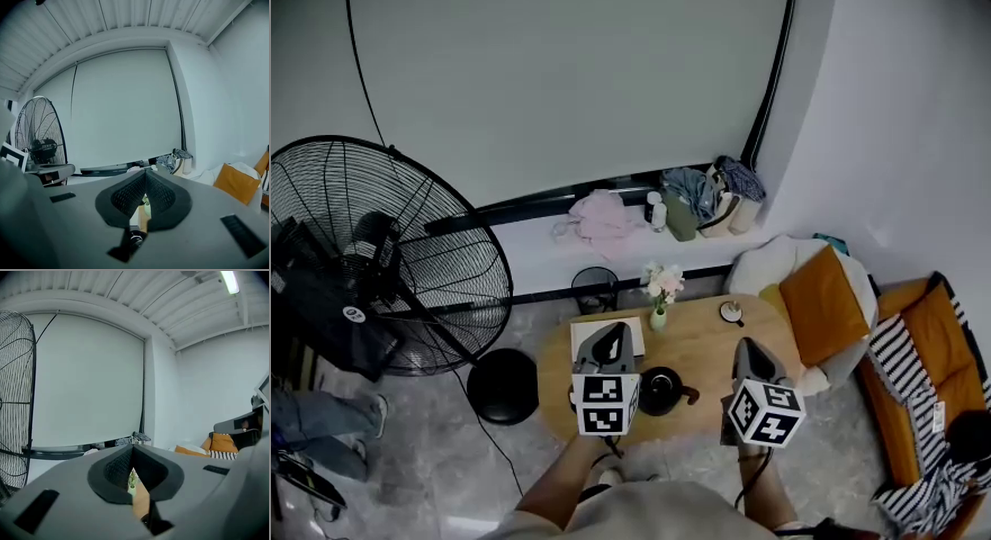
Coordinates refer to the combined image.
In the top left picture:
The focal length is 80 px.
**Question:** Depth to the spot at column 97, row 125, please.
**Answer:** 1017 millimetres.

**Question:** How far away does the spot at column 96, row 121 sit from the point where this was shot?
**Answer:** 1014 millimetres from the camera.

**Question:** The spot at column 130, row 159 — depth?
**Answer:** The spot at column 130, row 159 sits about 1039 millimetres away.

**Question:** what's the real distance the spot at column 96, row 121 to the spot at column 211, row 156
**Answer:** Roughly 1594 millimetres in a straight line.

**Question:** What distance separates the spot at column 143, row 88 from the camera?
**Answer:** Estimated at 964 millimetres.

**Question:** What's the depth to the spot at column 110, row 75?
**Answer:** 967 millimetres or so.

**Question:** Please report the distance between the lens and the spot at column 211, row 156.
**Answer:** Somewhere near 728 millimetres.

